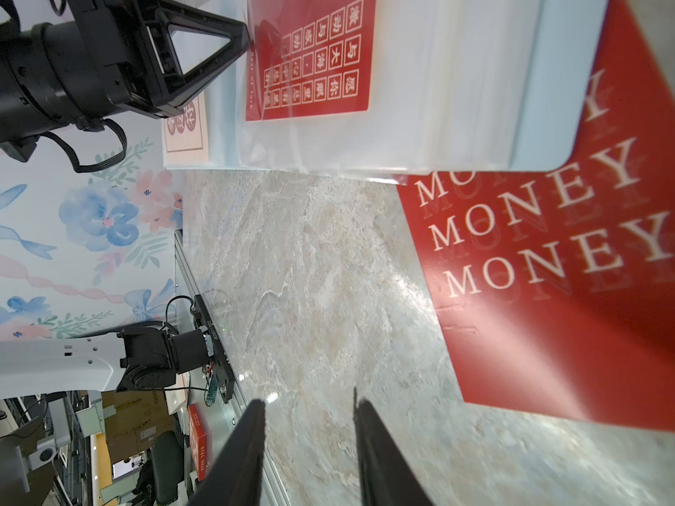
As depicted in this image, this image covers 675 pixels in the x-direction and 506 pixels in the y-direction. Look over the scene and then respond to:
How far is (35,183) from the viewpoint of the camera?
46.4cm

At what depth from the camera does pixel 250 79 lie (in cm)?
23.3

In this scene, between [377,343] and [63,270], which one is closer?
[377,343]

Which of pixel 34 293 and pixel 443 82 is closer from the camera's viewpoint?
pixel 443 82

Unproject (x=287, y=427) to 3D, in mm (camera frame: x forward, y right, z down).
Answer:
(310, -57, 181)

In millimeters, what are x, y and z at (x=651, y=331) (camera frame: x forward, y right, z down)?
(96, 97, 23)

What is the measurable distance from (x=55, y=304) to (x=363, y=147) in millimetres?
797

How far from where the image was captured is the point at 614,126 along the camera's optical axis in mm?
97

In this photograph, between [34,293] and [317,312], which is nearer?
[317,312]

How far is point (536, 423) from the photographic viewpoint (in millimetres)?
124

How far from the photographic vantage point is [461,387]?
0.482 feet

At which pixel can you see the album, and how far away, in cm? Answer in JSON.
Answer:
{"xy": [550, 110], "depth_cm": 10.6}

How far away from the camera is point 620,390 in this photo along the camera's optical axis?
103mm

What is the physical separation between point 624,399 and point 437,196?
0.095 m

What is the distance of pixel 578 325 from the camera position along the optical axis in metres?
0.109

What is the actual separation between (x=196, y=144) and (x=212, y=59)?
5.40 inches

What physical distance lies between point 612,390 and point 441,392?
7.0 centimetres

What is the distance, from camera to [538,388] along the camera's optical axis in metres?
0.121
